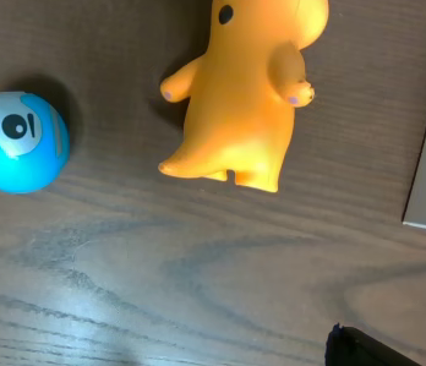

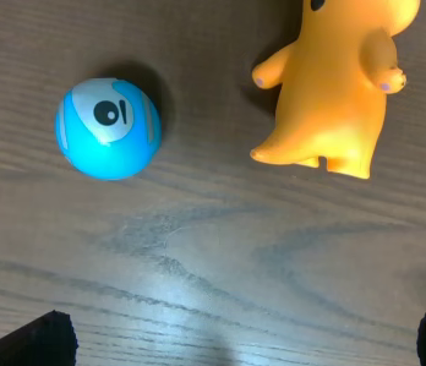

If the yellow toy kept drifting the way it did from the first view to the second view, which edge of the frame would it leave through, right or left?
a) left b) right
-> b) right
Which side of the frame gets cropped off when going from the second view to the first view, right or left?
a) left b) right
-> a) left
